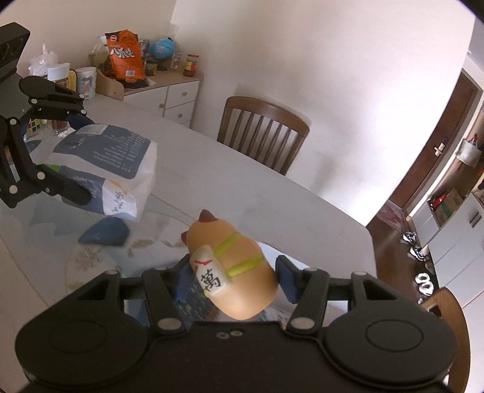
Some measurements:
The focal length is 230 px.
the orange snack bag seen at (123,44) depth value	59 centimeters
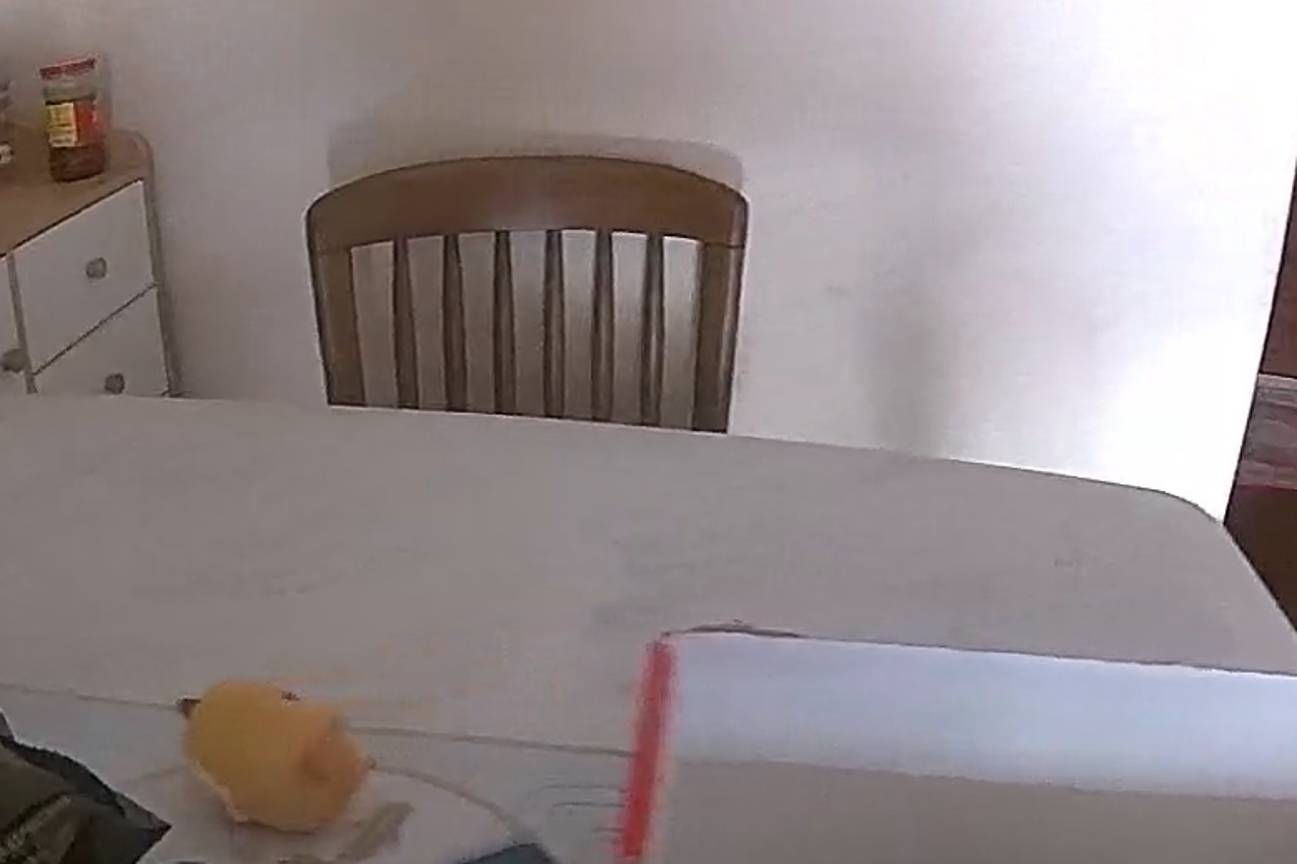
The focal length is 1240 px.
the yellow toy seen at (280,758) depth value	41 centimeters
